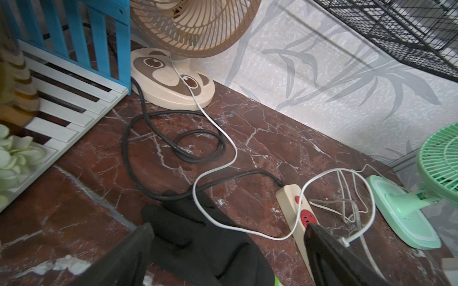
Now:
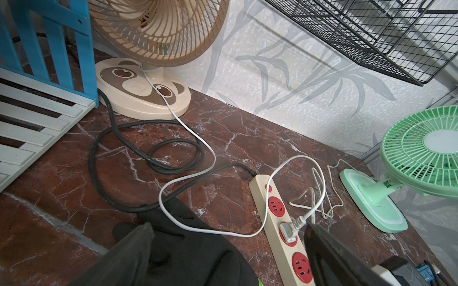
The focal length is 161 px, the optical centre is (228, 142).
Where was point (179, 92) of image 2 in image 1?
[204, 84]
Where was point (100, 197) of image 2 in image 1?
[130, 178]
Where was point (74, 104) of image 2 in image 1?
[110, 90]
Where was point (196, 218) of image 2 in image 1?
[216, 208]
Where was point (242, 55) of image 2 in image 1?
[270, 49]
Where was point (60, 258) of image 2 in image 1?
[97, 229]
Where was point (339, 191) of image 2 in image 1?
[363, 197]
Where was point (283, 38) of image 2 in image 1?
[314, 31]
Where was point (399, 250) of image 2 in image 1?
[428, 268]
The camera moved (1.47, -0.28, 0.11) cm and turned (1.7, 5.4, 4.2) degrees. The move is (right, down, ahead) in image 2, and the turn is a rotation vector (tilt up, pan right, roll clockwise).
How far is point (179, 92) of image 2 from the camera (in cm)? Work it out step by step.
Match in image 1: (204, 84)
Lens distortion: small
Without the rotation = (204, 84) rotated by (-1.7, -5.4, -4.2) degrees = (184, 91)
Parallax in x = 184 - 179 = 5 px, too small to triangulate
Depth by eye: about 42.2 cm
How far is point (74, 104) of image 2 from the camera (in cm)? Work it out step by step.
Match in image 1: (110, 90)
Lens distortion: small
Without the rotation = (110, 90) rotated by (-1.7, -5.4, -4.2) degrees = (82, 101)
Parallax in x = 82 - 74 = 8 px, too small to triangulate
Depth by eye: about 27.6 cm
